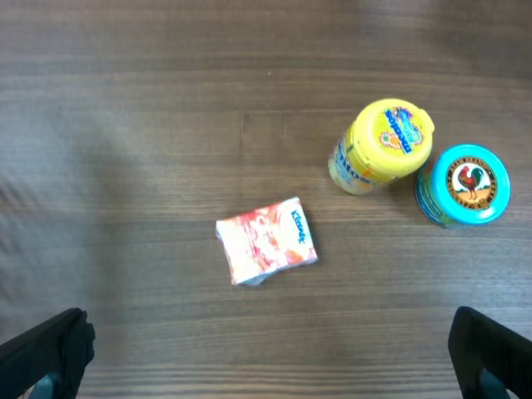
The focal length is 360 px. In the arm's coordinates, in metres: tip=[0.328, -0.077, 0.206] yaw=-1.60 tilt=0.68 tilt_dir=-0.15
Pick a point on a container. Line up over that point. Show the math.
Container: at (382, 149)
Where the gripper would land: (244, 294)
Offset right in the picture ~ 0.089 m
Offset up in the picture ~ 0.101 m
Picture right, in the arm's axes = (cos(yaw), sin(yaw)) = (cos(-1.60), sin(-1.60)) = (-0.029, -1.000)
Picture up, in the arm's axes = (-sin(yaw), cos(yaw)) = (1.000, -0.029)
Move = offset right * picture right + offset up * picture up = 0.089 * (-0.029, -1.000) + 0.101 * (1.000, -0.029) = (0.098, -0.092) m
New position = tip + move = (0.328, -0.077) + (0.098, -0.092) = (0.426, -0.169) m
Length of the move = sqrt(0.098**2 + (-0.092)**2) = 0.134 m
Lined up before the move (within 0.02 m)? 0.134 >= 0.02, so no
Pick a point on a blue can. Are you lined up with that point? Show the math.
Blue can: at (463, 187)
Where the gripper would land: (244, 294)
Offset right in the picture ~ 0.187 m
Offset up in the picture ~ 0.093 m
Picture right, in the arm's axes = (cos(yaw), sin(yaw)) = (cos(-1.60), sin(-1.60)) = (-0.029, -1.000)
Picture up, in the arm's axes = (-sin(yaw), cos(yaw)) = (1.000, -0.029)
Move = offset right * picture right + offset up * picture up = 0.187 * (-0.029, -1.000) + 0.093 * (1.000, -0.029) = (0.088, -0.190) m
New position = tip + move = (0.328, -0.077) + (0.088, -0.190) = (0.416, -0.267) m
Length of the move = sqrt(0.088**2 + (-0.190)**2) = 0.209 m
Lined up (within 0.02 m)? 0.209 >= 0.02, so no
